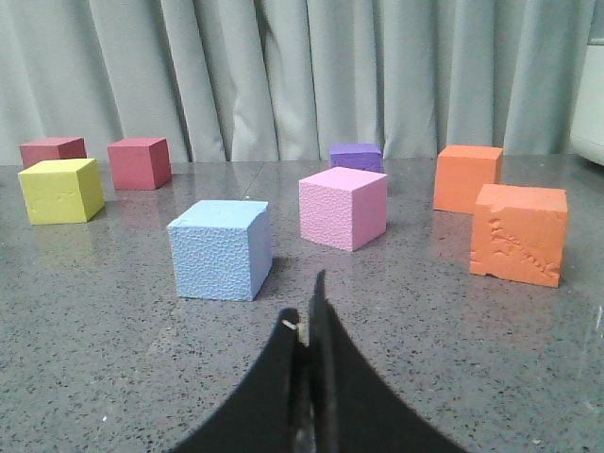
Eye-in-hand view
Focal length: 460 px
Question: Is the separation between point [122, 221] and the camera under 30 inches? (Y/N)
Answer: Y

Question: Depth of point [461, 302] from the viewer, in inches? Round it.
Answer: 13

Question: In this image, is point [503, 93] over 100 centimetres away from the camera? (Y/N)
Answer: N

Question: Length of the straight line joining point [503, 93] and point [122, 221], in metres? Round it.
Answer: 0.59

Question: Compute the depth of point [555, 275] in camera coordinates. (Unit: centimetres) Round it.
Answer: 34

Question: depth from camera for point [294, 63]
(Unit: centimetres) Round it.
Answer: 72

